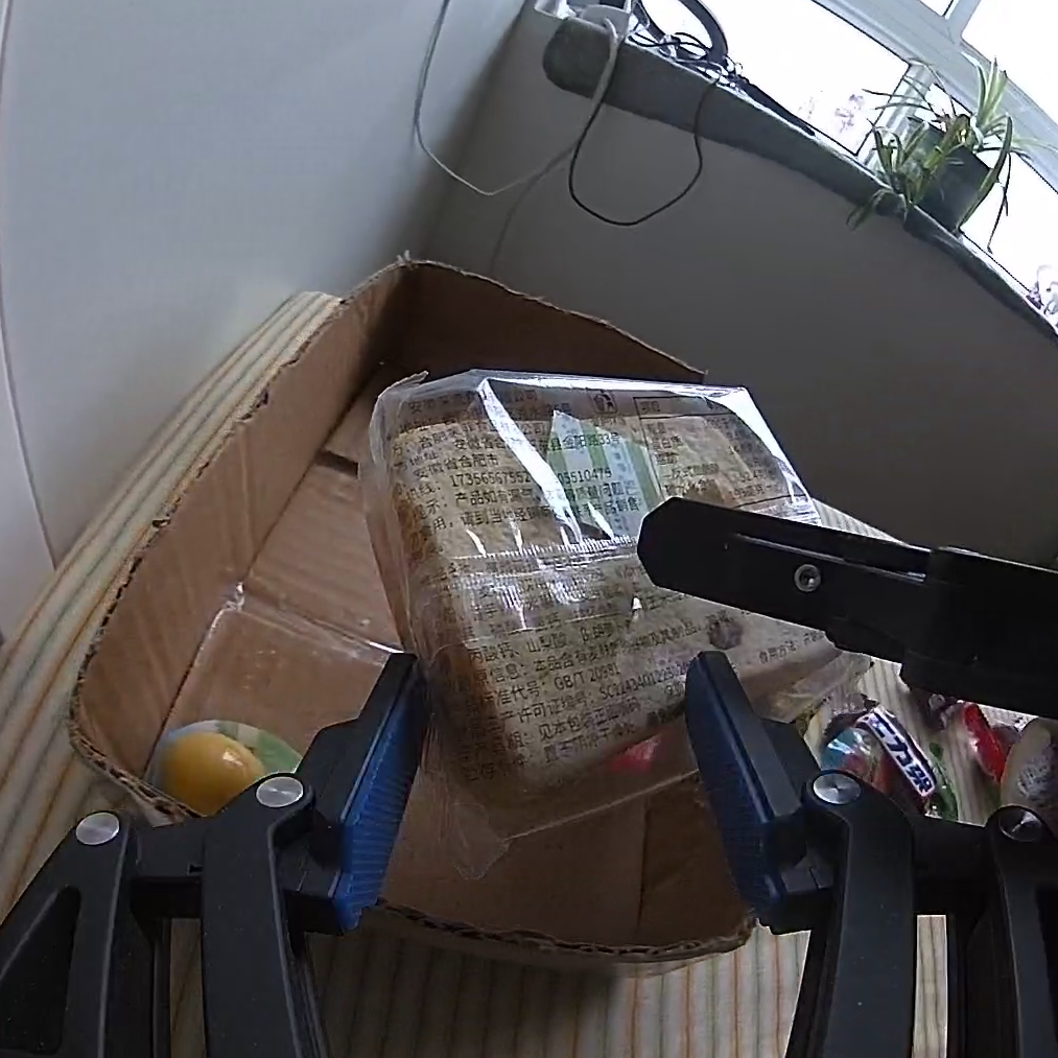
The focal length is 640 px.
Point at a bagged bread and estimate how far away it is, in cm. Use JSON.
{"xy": [509, 488], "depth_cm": 12.8}
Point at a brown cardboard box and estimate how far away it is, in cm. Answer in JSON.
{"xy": [254, 610], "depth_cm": 19.2}
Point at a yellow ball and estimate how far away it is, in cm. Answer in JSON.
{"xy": [207, 771], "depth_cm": 13.5}
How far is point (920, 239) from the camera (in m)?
0.61
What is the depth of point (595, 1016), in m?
0.14
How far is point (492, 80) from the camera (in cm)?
56.8
